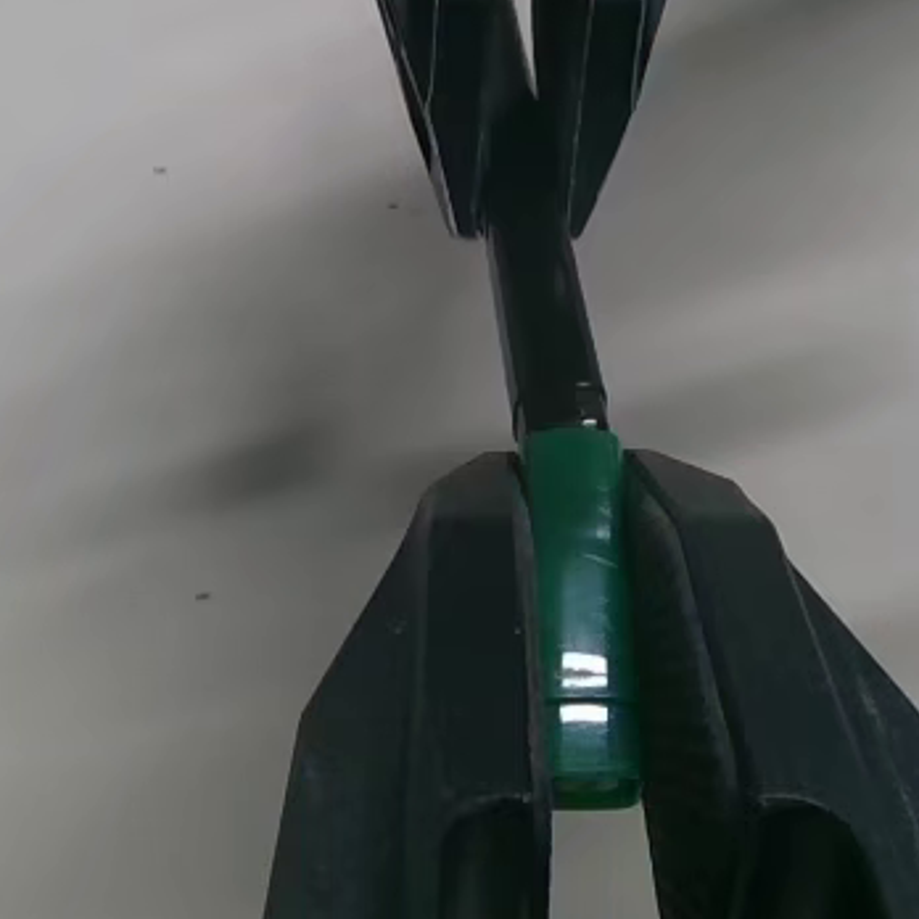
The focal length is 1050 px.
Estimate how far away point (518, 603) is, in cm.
7.2
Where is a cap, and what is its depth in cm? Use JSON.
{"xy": [577, 613], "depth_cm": 8.5}
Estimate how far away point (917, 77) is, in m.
0.207
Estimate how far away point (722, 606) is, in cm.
7.1
